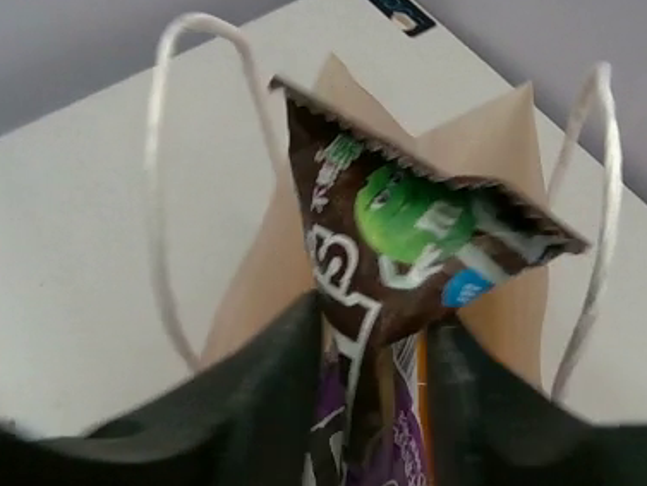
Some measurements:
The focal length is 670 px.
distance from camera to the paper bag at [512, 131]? 25.9 centimetres
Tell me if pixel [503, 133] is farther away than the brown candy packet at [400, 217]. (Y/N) Y
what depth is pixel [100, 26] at 65.0 centimetres
